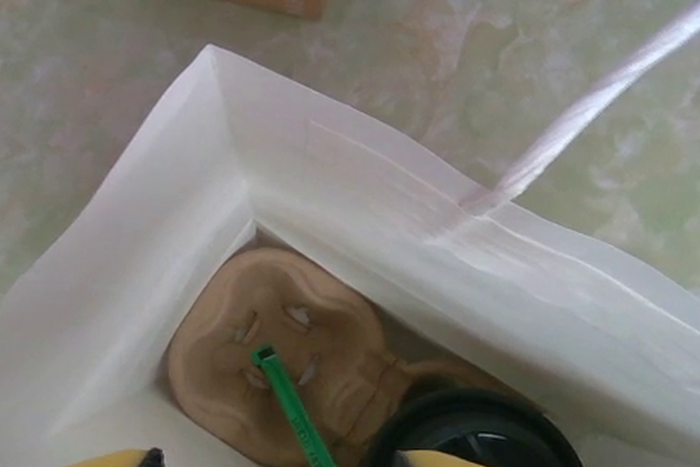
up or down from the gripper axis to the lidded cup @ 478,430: down
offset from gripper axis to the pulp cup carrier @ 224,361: 3.1 cm to the left, 15.1 cm down
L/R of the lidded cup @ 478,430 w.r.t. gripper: right
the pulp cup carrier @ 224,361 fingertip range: 25.5 cm
